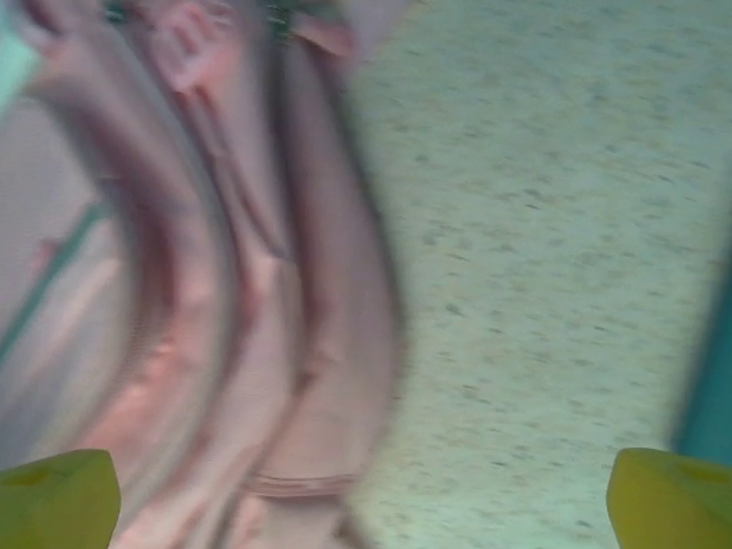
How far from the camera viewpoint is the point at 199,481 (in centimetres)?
19.7

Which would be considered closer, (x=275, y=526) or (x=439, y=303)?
(x=275, y=526)

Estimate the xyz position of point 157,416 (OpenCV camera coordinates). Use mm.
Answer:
(-77, 52, 198)

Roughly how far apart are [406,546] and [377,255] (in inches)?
5.28

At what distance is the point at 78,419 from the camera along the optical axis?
7.63 inches

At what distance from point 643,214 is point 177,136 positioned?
184 millimetres

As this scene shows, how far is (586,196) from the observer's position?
0.216 metres

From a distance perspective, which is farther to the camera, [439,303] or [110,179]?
[439,303]

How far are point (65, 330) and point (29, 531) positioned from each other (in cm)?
14.6

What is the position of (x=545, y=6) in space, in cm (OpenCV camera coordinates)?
(7.3, -10.9, 22.2)

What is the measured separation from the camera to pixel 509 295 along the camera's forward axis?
22.8cm

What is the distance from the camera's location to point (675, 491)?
0.248ft

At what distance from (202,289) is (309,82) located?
0.106 m

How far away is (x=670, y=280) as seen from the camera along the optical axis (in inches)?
8.01

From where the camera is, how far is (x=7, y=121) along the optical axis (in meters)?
0.242

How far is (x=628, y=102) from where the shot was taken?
0.209 metres

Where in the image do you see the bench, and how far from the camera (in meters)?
(532, 214), 0.224 meters
